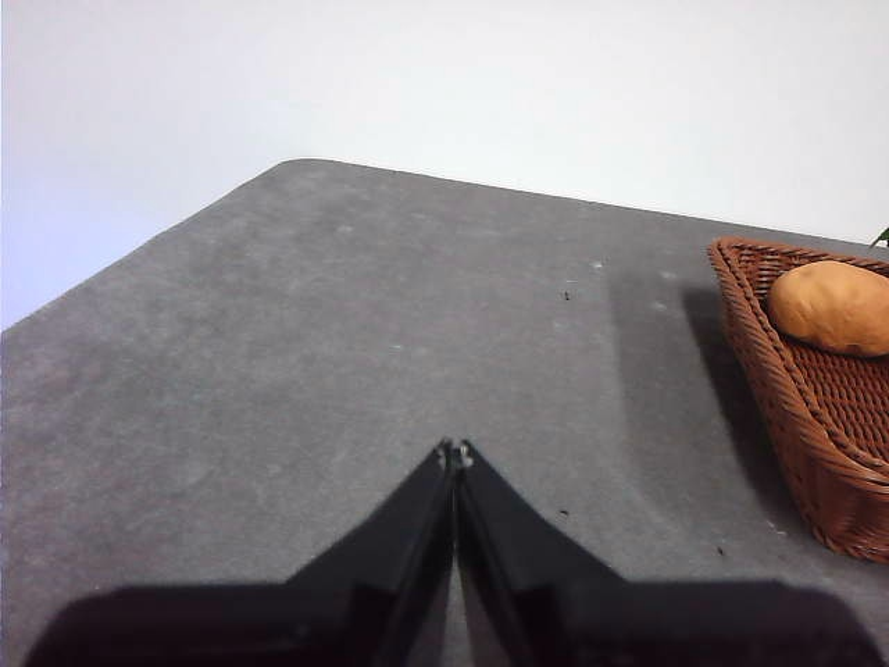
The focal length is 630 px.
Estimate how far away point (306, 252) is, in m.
0.52
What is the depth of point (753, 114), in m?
0.68
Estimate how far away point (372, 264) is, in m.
0.51
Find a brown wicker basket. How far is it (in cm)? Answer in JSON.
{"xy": [834, 445], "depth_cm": 26.7}
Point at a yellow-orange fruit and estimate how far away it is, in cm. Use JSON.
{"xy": [834, 307], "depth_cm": 42.0}
